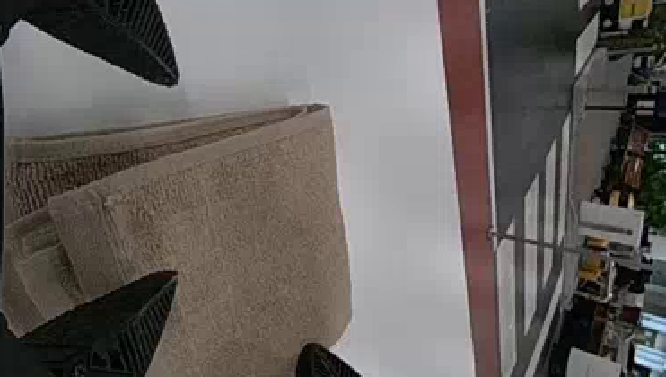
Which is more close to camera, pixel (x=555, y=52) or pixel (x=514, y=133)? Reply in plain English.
The closer one is pixel (x=514, y=133).

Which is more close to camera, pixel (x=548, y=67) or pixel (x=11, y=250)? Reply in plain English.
The closer one is pixel (x=11, y=250).

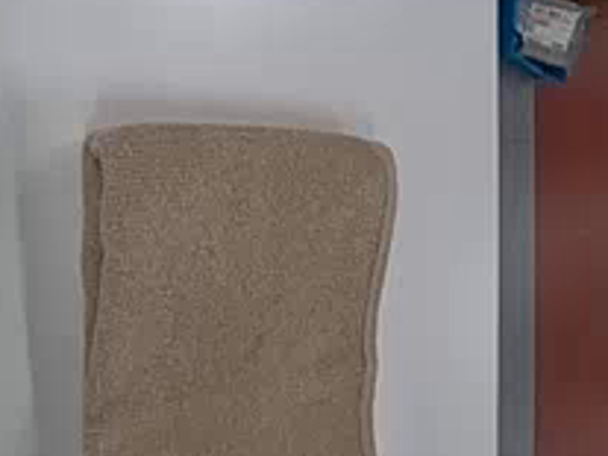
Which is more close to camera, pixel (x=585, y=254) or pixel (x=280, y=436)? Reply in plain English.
The closer one is pixel (x=280, y=436).

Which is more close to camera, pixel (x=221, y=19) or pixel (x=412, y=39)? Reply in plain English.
The closer one is pixel (x=221, y=19).

